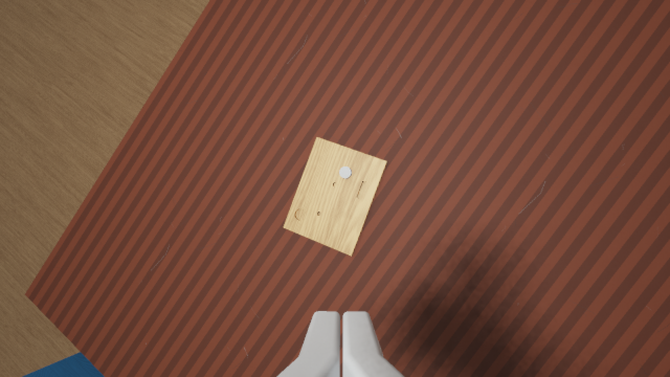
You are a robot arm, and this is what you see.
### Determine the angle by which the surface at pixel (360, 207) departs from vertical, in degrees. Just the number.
90

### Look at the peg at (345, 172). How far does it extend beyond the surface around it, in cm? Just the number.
0.7

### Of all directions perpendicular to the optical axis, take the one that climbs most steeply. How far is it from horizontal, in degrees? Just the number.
13

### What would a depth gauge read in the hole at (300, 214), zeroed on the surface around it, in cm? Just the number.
0.5

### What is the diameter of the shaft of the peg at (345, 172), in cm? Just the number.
1.5

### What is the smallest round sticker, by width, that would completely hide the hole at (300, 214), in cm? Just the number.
1.5

